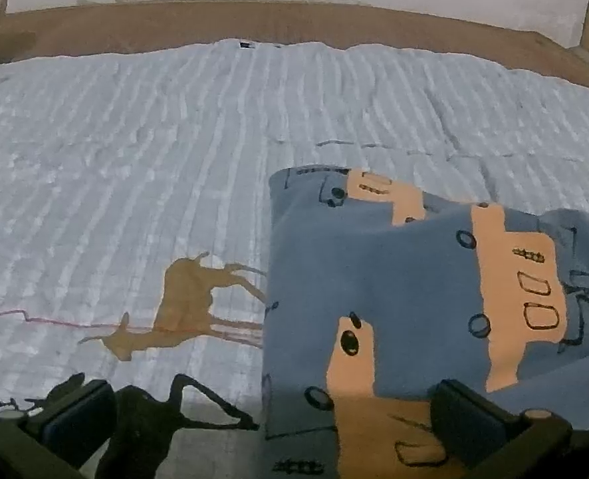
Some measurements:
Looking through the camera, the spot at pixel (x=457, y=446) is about 11.9 cm away.
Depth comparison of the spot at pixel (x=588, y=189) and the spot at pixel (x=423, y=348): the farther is the spot at pixel (x=588, y=189).
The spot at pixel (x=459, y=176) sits 35.6 cm from the camera.
